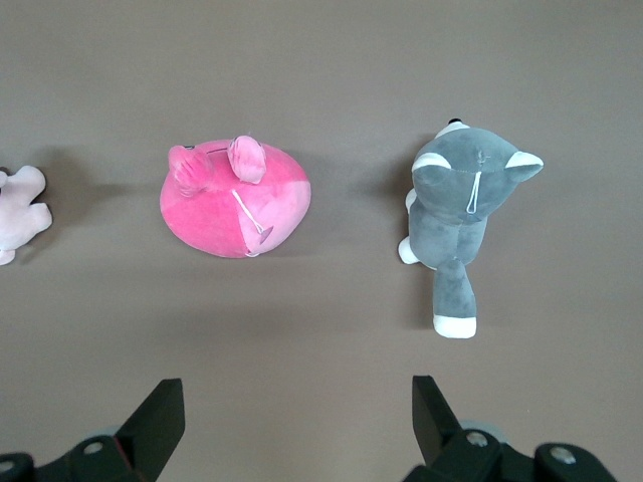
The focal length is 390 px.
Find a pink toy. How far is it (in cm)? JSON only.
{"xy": [235, 202], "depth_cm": 42.9}
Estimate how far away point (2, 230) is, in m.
0.521
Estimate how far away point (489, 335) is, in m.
0.590
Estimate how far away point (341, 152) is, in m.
0.568
